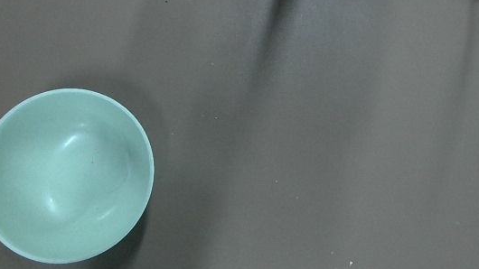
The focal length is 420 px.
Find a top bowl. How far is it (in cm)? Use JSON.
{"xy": [65, 162], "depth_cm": 37.4}
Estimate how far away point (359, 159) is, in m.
0.40
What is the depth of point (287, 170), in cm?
39.5
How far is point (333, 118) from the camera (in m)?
0.41
